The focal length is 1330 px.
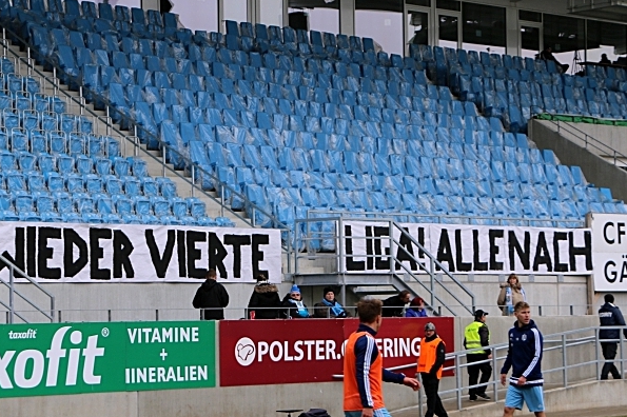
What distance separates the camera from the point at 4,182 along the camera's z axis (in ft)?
73.8

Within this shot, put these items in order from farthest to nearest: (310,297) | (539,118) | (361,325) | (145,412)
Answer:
(539,118)
(310,297)
(145,412)
(361,325)

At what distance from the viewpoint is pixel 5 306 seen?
61.6 ft

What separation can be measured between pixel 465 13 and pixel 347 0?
4.64m

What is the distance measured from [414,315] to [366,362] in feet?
42.4

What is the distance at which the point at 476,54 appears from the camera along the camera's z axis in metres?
40.4

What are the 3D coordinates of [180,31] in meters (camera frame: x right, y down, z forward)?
(-3.34, -4.46, 33.31)

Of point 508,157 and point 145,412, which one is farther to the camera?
point 508,157

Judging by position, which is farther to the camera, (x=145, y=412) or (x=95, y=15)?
(x=95, y=15)

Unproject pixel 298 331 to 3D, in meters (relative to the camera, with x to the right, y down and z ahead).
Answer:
(-0.24, 2.00, 21.54)

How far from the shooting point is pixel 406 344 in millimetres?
23096

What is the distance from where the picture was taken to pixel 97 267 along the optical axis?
21.6 meters

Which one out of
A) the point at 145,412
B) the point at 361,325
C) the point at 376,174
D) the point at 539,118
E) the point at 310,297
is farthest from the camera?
the point at 539,118

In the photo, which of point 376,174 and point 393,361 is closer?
point 393,361

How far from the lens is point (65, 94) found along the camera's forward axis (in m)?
27.9

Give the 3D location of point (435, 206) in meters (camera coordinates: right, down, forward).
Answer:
(2.68, -0.03, 29.16)

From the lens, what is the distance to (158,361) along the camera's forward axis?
19961 millimetres

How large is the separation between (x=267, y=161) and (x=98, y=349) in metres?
9.63

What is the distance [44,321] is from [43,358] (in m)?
2.15

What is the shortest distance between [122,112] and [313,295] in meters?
6.06

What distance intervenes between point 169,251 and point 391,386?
450 centimetres

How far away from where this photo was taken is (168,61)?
31.0m

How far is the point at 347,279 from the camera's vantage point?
2422 centimetres
